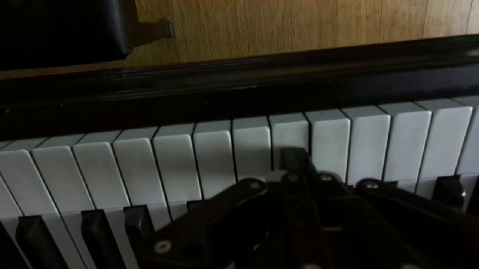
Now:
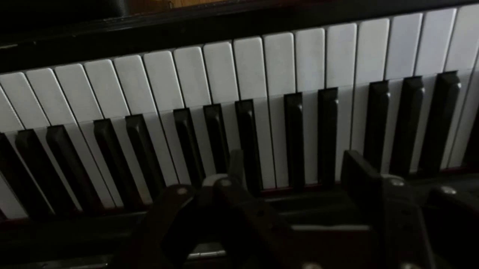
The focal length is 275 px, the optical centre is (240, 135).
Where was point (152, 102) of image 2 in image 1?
[160, 191]
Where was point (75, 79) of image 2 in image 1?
[59, 164]
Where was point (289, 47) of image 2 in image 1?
[343, 135]
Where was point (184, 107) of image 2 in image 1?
[201, 198]
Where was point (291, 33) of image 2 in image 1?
[348, 120]
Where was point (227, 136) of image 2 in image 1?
hidden
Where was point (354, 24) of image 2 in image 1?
[429, 112]
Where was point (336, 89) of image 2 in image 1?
[395, 183]
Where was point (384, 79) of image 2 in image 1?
[456, 174]
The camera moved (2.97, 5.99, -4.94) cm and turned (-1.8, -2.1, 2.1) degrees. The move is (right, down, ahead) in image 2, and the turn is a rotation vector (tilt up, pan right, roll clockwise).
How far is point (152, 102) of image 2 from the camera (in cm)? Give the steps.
Match in image 1: (160, 191)
Lens distortion: small
With the camera's turn undone = (160, 191) rotated by (1.8, 2.1, -2.1) degrees = (173, 184)
Shift in y = 184 - 102 = 82 px
Pixels from centre = 184 - 135 = 49 px
Depth = (focal length * move down - pixels from centre * move ahead) / shift = (275 * 5.99 - 49 * (-4.94)) / 82 = (1647.25 - (-242.06)) / 82 = 1889.31 / 82 = 23.0 cm
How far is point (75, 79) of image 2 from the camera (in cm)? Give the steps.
Match in image 1: (59, 164)
Lens distortion: small
With the camera's turn undone = (59, 164) rotated by (1.8, 2.1, -2.1) degrees = (75, 161)
Shift in y = 161 - 79 = 82 px
Pixels from centre = 161 - 135 = 26 px
Depth = (focal length * move down - pixels from centre * move ahead) / shift = (275 * 5.99 - 26 * (-4.94)) / 82 = (1647.25 - (-128.44)) / 82 = 1775.69 / 82 = 21.7 cm
